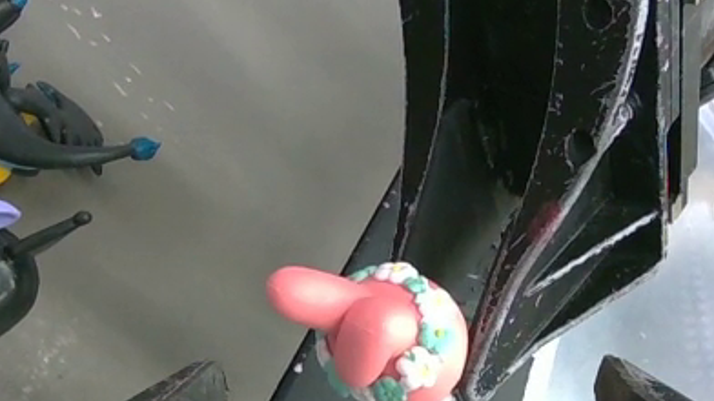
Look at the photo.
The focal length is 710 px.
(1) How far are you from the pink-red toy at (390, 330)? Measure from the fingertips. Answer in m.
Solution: 0.030 m
